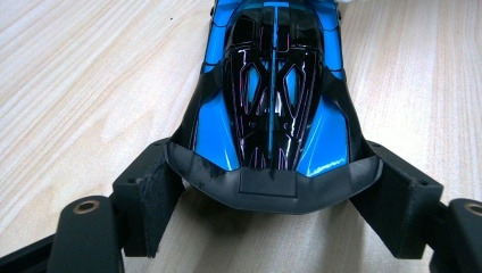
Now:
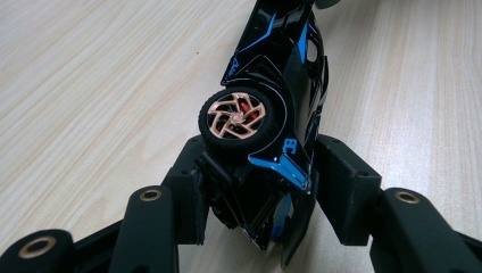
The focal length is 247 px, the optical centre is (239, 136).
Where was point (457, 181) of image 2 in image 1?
[455, 171]
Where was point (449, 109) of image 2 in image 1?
[449, 91]
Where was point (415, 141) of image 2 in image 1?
[412, 126]
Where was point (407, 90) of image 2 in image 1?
[405, 69]
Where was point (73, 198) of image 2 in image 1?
[13, 186]
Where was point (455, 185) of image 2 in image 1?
[453, 176]
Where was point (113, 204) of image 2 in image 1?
[63, 194]
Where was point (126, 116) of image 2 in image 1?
[84, 90]
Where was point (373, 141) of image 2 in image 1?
[366, 125]
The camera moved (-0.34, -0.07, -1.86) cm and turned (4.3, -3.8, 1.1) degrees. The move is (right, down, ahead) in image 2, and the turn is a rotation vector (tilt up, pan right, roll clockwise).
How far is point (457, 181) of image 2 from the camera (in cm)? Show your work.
Match in image 1: (455, 171)
Lens distortion: small
Corrected for the turn = (455, 171) rotated by (-4.3, 3.8, -1.1) degrees = (490, 188)
Parallax in x = 490 - 457 = 33 px
Pixels from centre = 490 - 239 = 251 px
Depth = (focal length × move right - pixels from centre × move ahead) / parallax = (247 × (-0.34) - 251 × (-1.86)) / 33 = (-83.98 - (-466.86)) / 33 = 382.88 / 33 = 11.6 cm
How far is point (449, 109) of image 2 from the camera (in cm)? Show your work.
Match in image 1: (449, 91)
Lens distortion: small
Corrected for the turn = (449, 91) rotated by (-4.3, 3.8, -1.1) degrees = (475, 103)
Parallax in x = 475 - 449 = 26 px
Pixels from centre = 475 - 239 = 236 px
Depth = (focal length × move right - pixels from centre × move ahead) / parallax = (247 × (-0.34) - 236 × (-1.86)) / 26 = (-83.98 - (-438.96)) / 26 = 354.98 / 26 = 13.7 cm
